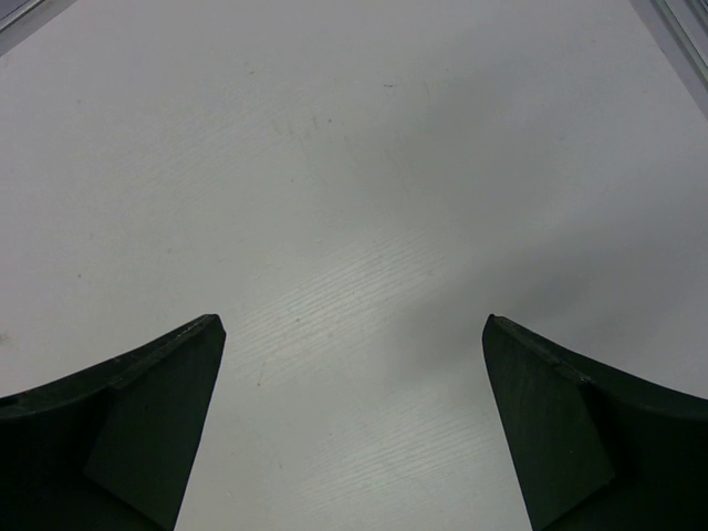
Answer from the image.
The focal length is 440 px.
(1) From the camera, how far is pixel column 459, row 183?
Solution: Around 335 millimeters
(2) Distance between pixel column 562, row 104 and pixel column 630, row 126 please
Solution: Around 49 millimeters
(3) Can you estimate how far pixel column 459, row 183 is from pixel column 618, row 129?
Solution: Around 118 millimeters
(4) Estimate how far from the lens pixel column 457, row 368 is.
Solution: Around 329 millimeters
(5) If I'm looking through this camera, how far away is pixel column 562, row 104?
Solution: Around 321 millimeters
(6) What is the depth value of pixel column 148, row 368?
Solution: Around 99 millimeters
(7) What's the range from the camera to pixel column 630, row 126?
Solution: Around 310 millimeters
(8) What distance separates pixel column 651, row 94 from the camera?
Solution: Around 308 millimeters
